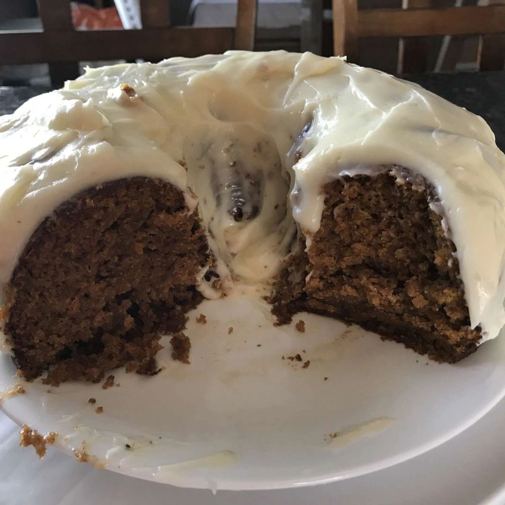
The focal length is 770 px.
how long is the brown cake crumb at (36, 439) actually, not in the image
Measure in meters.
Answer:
0.017 meters
